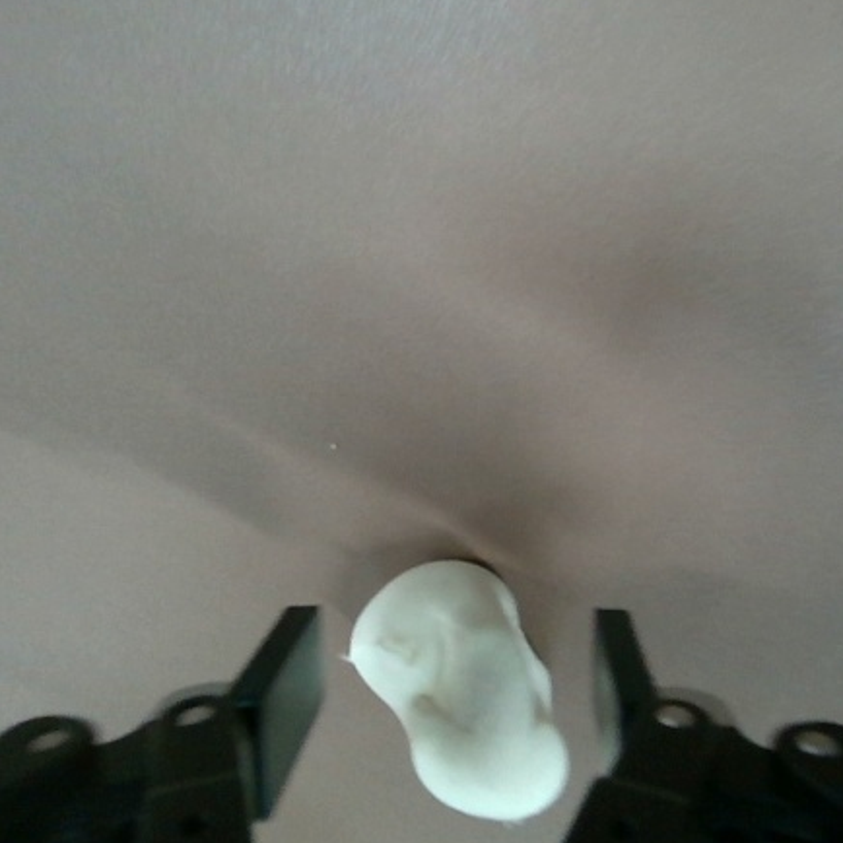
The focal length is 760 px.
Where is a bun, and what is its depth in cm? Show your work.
Pixel: (457, 688)
Endpoints: (398, 575), (540, 810)
Size in pixels = √((540 - 398)² + (810 - 575)²) = 275 px
Real size ≈ 6.1 cm
Distance from the camera = focal length × real size / size in pixels = 760 × 6.1 / 275 = 16.9 cm
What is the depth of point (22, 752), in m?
0.102
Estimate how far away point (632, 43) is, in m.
0.146
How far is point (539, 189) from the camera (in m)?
0.157
